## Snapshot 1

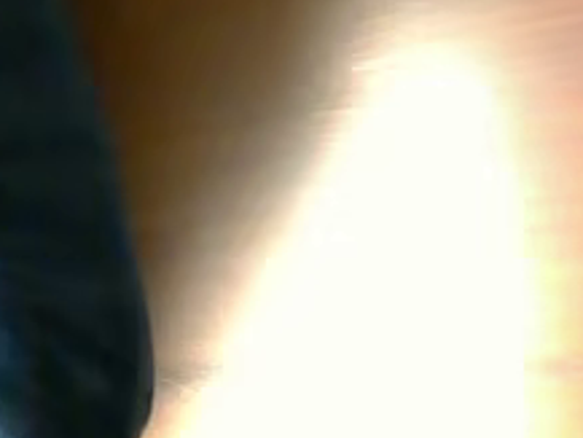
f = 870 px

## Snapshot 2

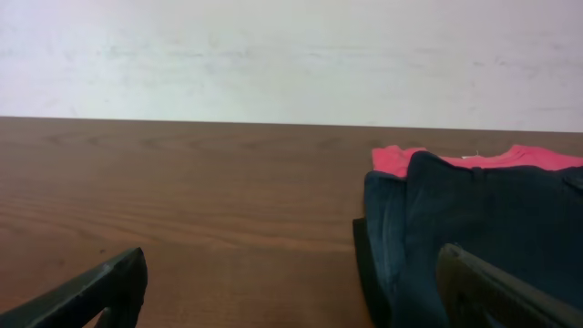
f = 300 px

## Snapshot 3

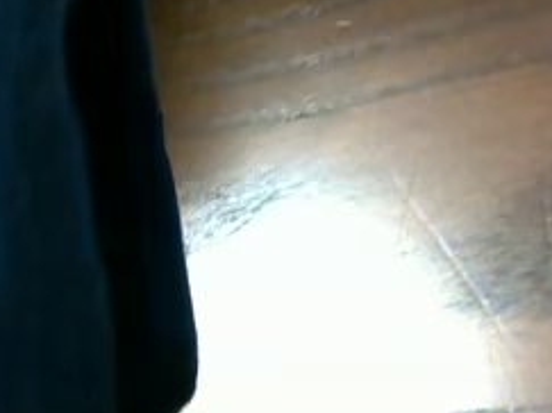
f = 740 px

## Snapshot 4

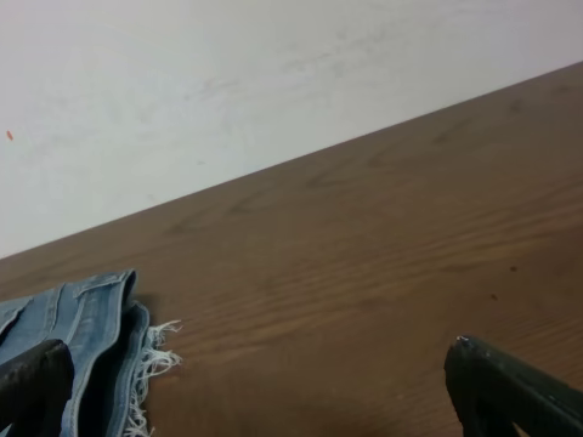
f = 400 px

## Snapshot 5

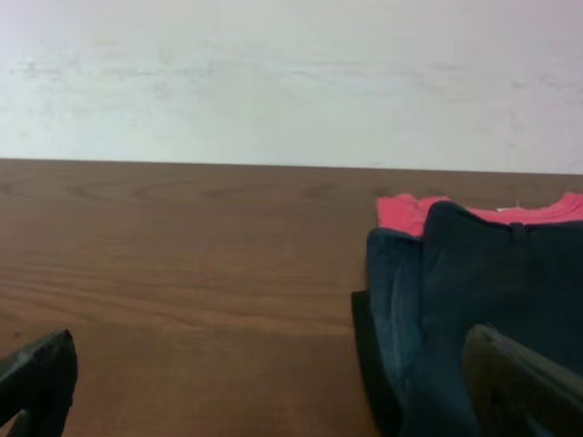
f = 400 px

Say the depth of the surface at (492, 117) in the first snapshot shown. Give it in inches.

2.8

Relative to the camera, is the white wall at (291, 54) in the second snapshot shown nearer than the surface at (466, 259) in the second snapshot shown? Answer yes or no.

No.

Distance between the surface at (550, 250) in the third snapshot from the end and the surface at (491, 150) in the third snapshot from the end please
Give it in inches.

1.0

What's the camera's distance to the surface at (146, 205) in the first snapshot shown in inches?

3.0

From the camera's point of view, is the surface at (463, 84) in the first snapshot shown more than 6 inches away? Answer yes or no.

No.

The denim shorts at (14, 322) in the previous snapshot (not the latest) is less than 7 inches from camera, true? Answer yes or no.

No.

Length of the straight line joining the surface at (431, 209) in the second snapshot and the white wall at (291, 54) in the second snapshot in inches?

14.1

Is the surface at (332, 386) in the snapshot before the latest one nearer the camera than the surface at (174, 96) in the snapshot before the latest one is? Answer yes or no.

Yes.

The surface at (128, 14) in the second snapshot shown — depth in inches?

21.0

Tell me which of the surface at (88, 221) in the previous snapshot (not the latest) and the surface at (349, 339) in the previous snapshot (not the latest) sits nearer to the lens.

surface at (349, 339) in the previous snapshot (not the latest)

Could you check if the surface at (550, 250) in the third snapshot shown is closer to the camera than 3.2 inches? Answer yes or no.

No.

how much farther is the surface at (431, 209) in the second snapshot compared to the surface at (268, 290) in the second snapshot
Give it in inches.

2.0

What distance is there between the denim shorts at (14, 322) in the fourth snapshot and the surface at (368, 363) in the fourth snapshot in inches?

11.7

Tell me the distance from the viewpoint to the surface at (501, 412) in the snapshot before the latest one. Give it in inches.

3.1

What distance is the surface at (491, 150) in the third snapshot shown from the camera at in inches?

6.2

